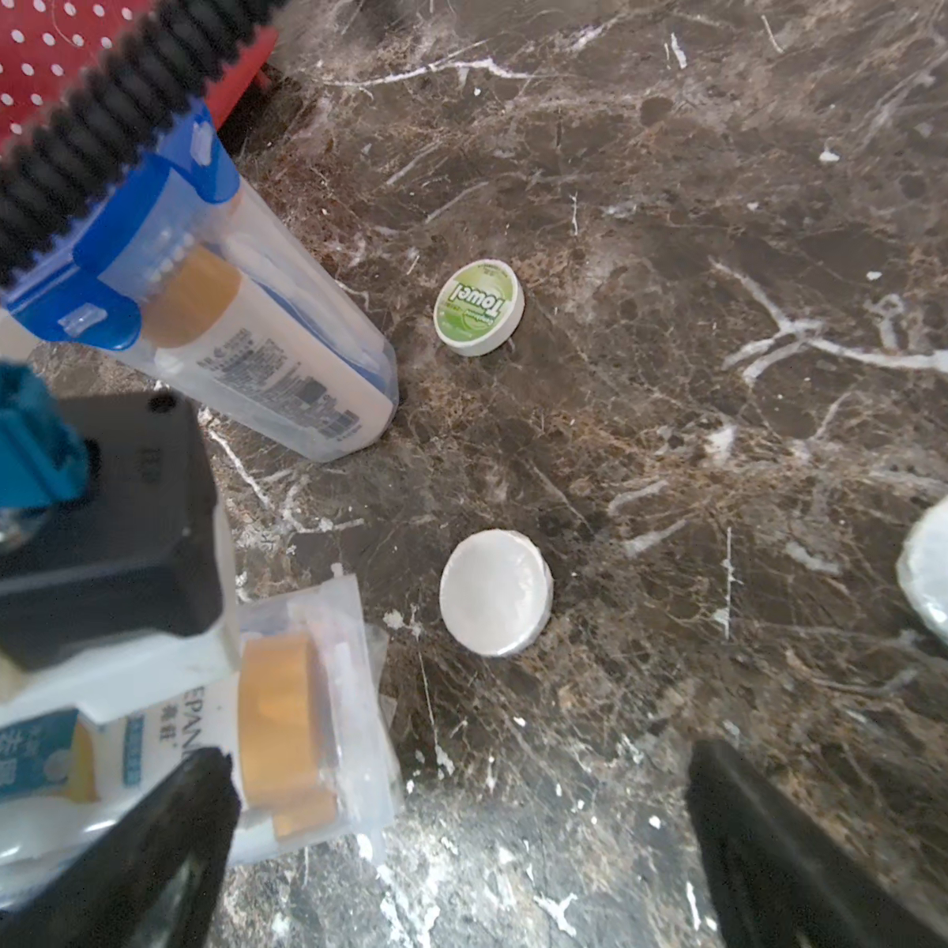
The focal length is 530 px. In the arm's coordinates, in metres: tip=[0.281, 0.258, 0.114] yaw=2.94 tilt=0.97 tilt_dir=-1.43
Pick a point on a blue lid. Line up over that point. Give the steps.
Blue lid: at (76, 298)
Spot straight below the gripper: (598, 755)
Error right in the picture ≈ -0.107 m
Error up in the picture ≈ 0.111 m
Picture right, in the arm's axes = (cos(yaw), sin(yaw)) = (cos(2.94), sin(2.94)) = (-0.980, 0.200)
Picture up, in the arm's axes = (-sin(yaw), cos(yaw)) = (-0.200, -0.980)
Move = error right × picture right + error up × picture up = -0.107 × (-0.980, 0.200) + 0.111 × (-0.200, -0.980) = (0.083, -0.130) m
New position = tip + move = (0.281, 0.258) + (0.083, -0.130) = (0.364, 0.128) m
Length of the move = √(0.083² + (-0.130)²) = 0.154 m
Already lined up (within 0.02 m)? 0.154 ≥ 0.02, so no
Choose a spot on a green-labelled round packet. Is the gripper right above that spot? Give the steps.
Green-labelled round packet: at (475, 314)
Spot straight below the gripper: (598, 755)
Error right in the picture ≈ -0.038 m
Error up in the picture ≈ 0.177 m
Picture right, in the arm's axes = (cos(yaw), sin(yaw)) = (cos(2.94), sin(2.94)) = (-0.980, 0.200)
Picture up, in the arm's axes = (-sin(yaw), cos(yaw)) = (-0.200, -0.980)
Move = error right × picture right + error up × picture up = -0.038 × (-0.980, 0.200) + 0.177 × (-0.200, -0.980) = (0.002, -0.181) m
New position = tip + move = (0.281, 0.258) + (0.002, -0.181) = (0.283, 0.077) m
Length of the move = √(0.002² + (-0.181)²) = 0.181 m
Lined up (within 0.02 m)? 0.181 ≥ 0.02, so no
